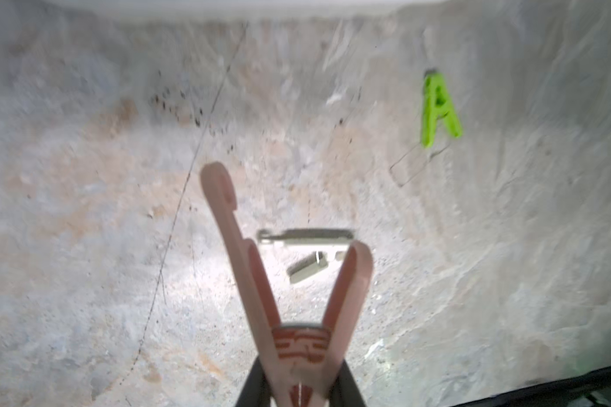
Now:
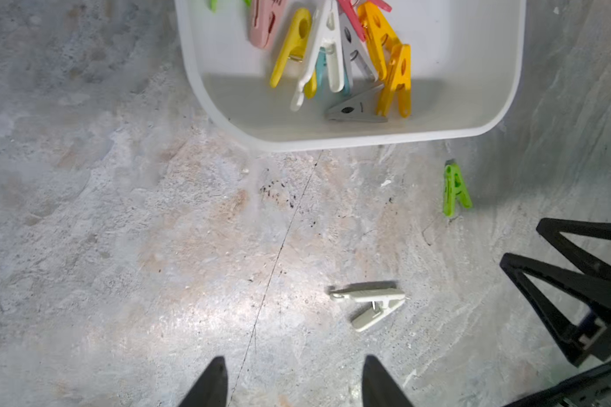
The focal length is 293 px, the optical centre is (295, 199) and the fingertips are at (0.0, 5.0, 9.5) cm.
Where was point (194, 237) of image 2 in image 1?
[68, 158]
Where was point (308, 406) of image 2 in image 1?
[240, 369]
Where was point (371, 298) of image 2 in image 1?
[311, 246]
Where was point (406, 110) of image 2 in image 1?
out of view
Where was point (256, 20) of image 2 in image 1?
out of view
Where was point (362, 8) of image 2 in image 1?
out of view
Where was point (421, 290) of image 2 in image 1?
[389, 244]
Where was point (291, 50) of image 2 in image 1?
out of view
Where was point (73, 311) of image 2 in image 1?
out of view
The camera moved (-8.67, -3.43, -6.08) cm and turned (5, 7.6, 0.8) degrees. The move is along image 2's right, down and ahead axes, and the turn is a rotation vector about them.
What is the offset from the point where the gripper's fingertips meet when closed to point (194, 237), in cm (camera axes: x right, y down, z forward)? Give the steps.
Same point in image 1: (68, 158)
Lens distortion: small
Without the rotation = (68, 158) rotated by (-5, -7.6, -0.8) degrees = (0, 184)
Disparity in x = 0 - 194 = -194 px
Pixels from centre = 0 - 295 = -295 px
Depth = (focal length · move right - pixels from centre · move ahead) / disparity = (293 · (-8.67) - (-295) · (-6.08)) / (-194) = (-2540.31 - 1793.6) / (-194) = -4333.91 / (-194) = 22.3 cm
Right of the camera ≈ -7.7 cm
Down from the camera ≈ 2.7 cm
Offset = (right, down, depth) - fingertips = (-7.7, 2.7, 22.3) - (0.0, 5.0, 9.5) = (-7.7, -2.3, 12.8) cm
Would closing now pinch that exact spot? no
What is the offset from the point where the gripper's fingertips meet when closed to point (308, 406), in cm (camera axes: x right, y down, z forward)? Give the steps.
Same point in image 1: (240, 369)
Lens distortion: small
Without the rotation = (240, 369) rotated by (-5, -7.6, -0.8) degrees = (197, 413)
Disparity in x = 197 - 308 = -111 px
Pixels from centre = 197 - 295 = -98 px
Depth = (focal length · move right - pixels from centre · move ahead) / disparity = (293 · (-8.67) - (-98) · (-6.08)) / (-111) = (-2540.31 - 595.84) / (-111) = -3136.15 / (-111) = 28.3 cm
Right of the camera ≈ 1.3 cm
Down from the camera ≈ 18.7 cm
Offset = (right, down, depth) - fingertips = (1.3, 18.7, 28.3) - (0.0, 5.0, 9.5) = (1.3, 13.7, 18.8) cm
Would closing now pinch that exact spot? no
